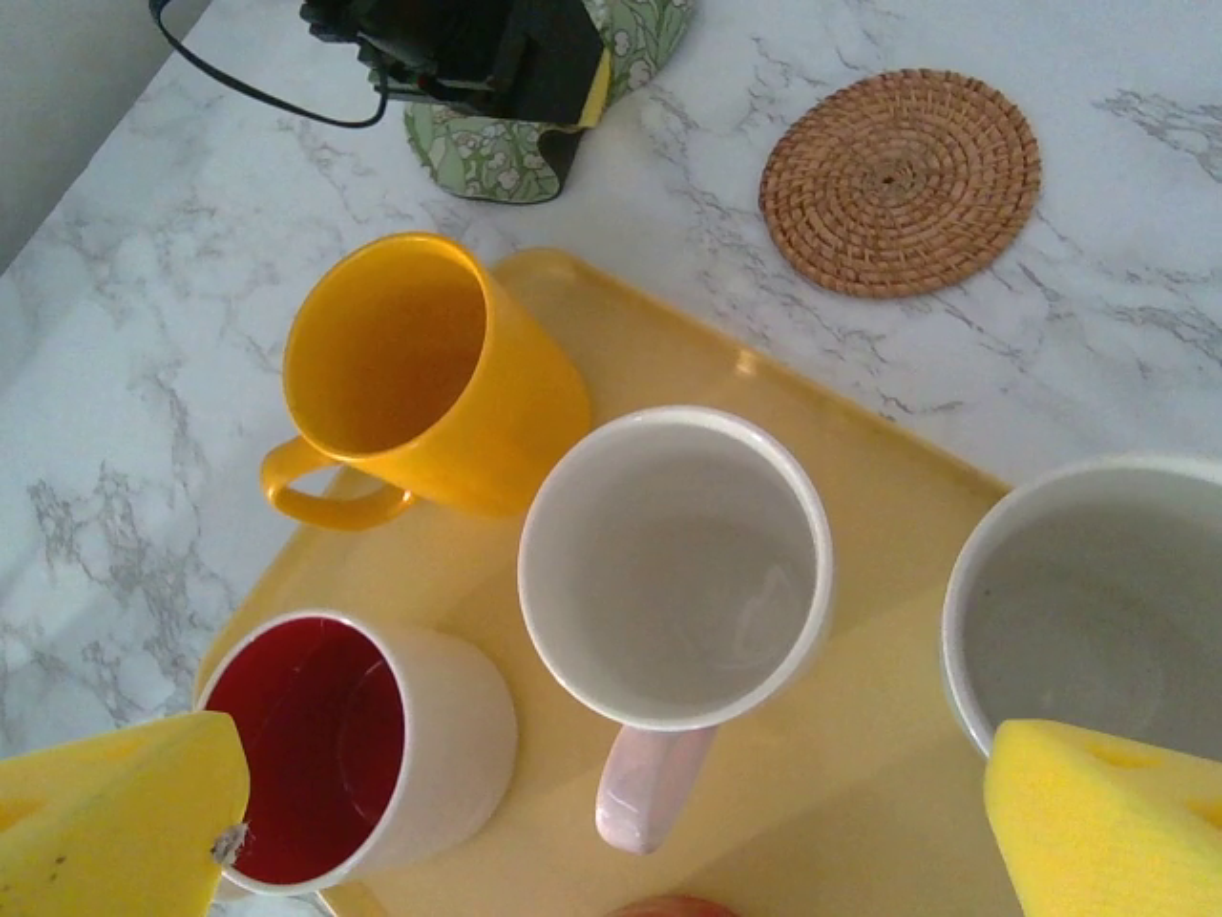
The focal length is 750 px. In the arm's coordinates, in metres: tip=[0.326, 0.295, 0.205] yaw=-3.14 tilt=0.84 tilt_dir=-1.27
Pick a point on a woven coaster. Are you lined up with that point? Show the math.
Woven coaster: pixel (902, 182)
Going straight down, the gripper lands at: (784, 750)
Error right in the picture ≈ 0.064 m
Error up in the picture ≈ 0.217 m
Picture right, in the arm's axes = (cos(yaw), sin(yaw)) = (cos(-3.14), sin(-3.14)) = (-1.000, -0.002)
Picture up, in the arm's axes = (-sin(yaw), cos(yaw)) = (0.002, -1.000)
Move = error right · picture right + error up · picture up = 0.064 · (-1.000, -0.002) + 0.217 · (0.002, -1.000) = (-0.064, -0.217) m
New position = tip + move = (0.326, 0.295) + (-0.064, -0.217) = (0.262, 0.078) m
Distance to move = √((-0.064)² + (-0.217)²) = 0.226 m
Lined up (within 0.02 m)? 0.226 ≥ 0.02, so no
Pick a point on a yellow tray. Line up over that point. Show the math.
Yellow tray: pixel (833, 807)
Going straight down, the gripper lands at: (784, 750)
Error right in the picture ≈ 0.015 m
Error up in the picture ≈ -0.018 m
Picture right, in the arm's axes = (cos(yaw), sin(yaw)) = (cos(-3.14), sin(-3.14)) = (-1.000, -0.002)
Picture up, in the arm's axes = (-sin(yaw), cos(yaw)) = (0.002, -1.000)
Move = error right · picture right + error up · picture up = 0.015 · (-1.000, -0.002) + (-0.018) · (0.002, -1.000) = (-0.015, 0.018) m
New position = tip + move = (0.326, 0.295) + (-0.015, 0.018) = (0.311, 0.313) m
Distance to move = √((-0.015)² + 0.018²) = 0.023 m
Lined up to begin with (within 0.02 m)? 0.023 ≥ 0.02, so no
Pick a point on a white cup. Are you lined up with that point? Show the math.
White cup: pixel (676, 553)
Going straight down, the gripper lands at: (784, 750)
Error right in the picture ≈ -0.032 m
Error up in the picture ≈ 0.068 m
Picture right, in the arm's axes = (cos(yaw), sin(yaw)) = (cos(-3.14), sin(-3.14)) = (-1.000, -0.002)
Picture up, in the arm's axes = (-sin(yaw), cos(yaw)) = (0.002, -1.000)
Move = error right · picture right + error up · picture up = -0.032 · (-1.000, -0.002) + 0.068 · (0.002, -1.000) = (0.032, -0.068) m
New position = tip + move = (0.326, 0.295) + (0.032, -0.068) = (0.358, 0.227) m
Distance to move = √(0.032² + (-0.068)²) = 0.075 m
Lined up (within 0.02 m)? 0.075 ≥ 0.02, so no
